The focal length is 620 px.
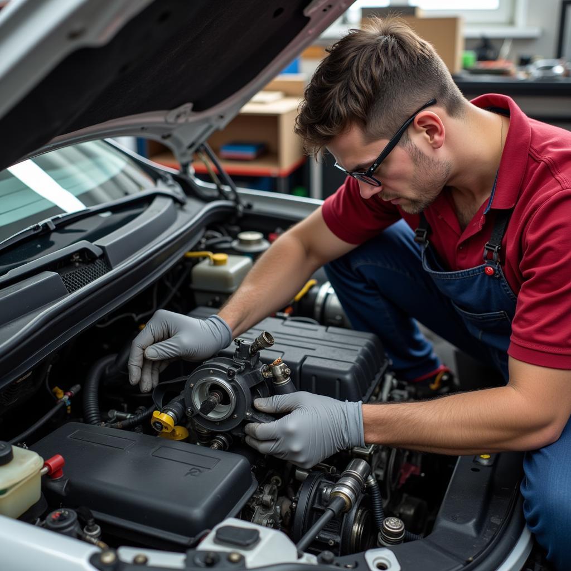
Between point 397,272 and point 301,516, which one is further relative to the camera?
point 397,272

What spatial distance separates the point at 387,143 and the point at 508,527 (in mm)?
750

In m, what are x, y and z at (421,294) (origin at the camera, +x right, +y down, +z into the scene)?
(0.37, 0.02, 1.67)

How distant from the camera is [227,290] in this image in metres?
1.67

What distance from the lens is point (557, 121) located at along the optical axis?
3645mm

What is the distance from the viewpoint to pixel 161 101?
140 cm

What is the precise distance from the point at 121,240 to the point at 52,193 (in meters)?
0.22

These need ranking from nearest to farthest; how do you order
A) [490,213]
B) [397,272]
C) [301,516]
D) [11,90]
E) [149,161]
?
[11,90] < [301,516] < [490,213] < [397,272] < [149,161]

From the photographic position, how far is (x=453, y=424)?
1124 mm

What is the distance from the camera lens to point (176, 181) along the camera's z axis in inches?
80.0

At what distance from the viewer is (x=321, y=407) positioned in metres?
1.14

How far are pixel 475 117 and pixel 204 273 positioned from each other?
0.80 meters

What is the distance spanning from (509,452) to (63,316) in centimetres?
93

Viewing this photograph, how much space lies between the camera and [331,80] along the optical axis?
1.25m

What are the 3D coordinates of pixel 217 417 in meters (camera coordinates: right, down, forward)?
(-0.13, 0.24, 1.13)

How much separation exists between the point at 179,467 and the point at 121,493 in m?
0.10

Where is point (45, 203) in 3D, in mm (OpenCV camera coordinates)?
(-550, -187, 1412)

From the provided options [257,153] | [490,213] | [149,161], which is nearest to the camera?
[490,213]

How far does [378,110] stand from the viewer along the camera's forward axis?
1215 millimetres

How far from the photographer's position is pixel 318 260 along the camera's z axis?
5.54 feet

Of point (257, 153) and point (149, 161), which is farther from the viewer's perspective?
point (257, 153)

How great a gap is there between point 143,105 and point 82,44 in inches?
24.5

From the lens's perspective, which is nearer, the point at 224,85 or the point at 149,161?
the point at 224,85
